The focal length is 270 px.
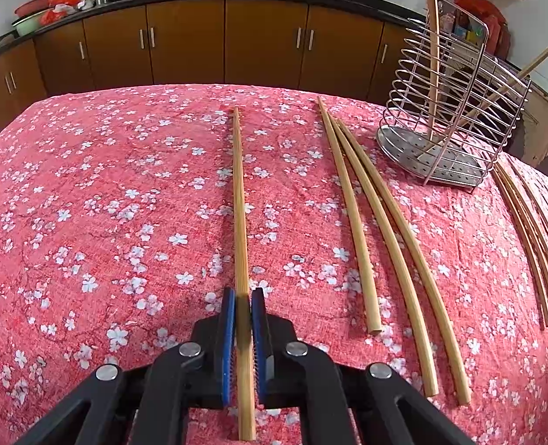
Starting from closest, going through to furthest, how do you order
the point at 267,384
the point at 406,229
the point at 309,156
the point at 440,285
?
the point at 267,384 → the point at 440,285 → the point at 406,229 → the point at 309,156

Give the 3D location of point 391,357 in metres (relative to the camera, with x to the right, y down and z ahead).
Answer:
(0.062, 0.068, 0.117)

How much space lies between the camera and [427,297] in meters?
0.143

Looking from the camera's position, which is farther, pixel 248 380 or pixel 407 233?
pixel 407 233

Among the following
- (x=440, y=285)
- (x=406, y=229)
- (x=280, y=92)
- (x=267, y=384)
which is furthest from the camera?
(x=280, y=92)

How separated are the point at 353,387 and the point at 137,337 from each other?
0.320 ft

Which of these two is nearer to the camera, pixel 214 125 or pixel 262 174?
pixel 262 174

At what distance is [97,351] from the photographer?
3.85 inches

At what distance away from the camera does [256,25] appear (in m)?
1.004

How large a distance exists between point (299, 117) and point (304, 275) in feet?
0.590

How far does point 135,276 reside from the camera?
0.128 meters

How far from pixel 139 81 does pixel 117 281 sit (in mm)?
1438

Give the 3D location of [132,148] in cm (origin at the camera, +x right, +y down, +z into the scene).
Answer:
(-11.9, -6.4, 20.2)

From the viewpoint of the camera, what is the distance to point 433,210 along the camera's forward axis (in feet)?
0.646

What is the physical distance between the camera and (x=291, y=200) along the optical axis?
0.180 meters

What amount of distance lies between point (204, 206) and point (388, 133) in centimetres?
19.5

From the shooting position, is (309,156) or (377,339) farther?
(309,156)

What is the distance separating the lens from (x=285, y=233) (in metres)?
0.161

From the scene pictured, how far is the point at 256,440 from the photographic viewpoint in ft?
0.281

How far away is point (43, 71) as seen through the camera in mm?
965

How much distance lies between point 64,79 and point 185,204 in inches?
65.58

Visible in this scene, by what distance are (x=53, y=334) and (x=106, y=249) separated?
2.39 inches

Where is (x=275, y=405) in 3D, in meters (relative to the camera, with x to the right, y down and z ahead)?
(0.002, 0.050, 0.062)
